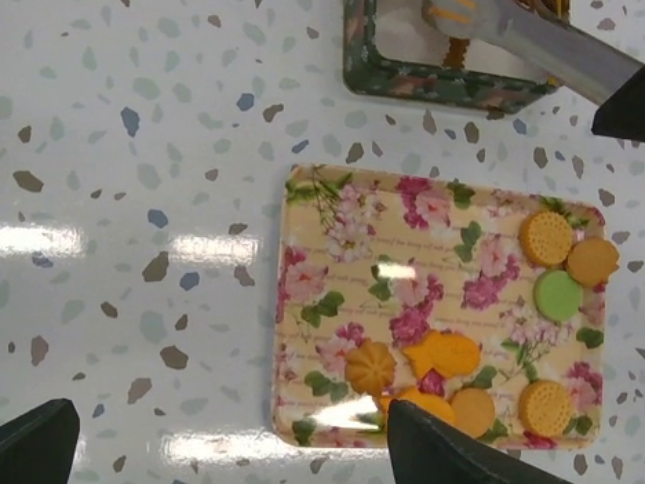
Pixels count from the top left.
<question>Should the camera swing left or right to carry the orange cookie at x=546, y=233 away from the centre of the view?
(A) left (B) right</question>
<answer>(A)</answer>
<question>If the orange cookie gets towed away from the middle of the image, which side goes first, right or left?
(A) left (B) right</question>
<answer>(B)</answer>
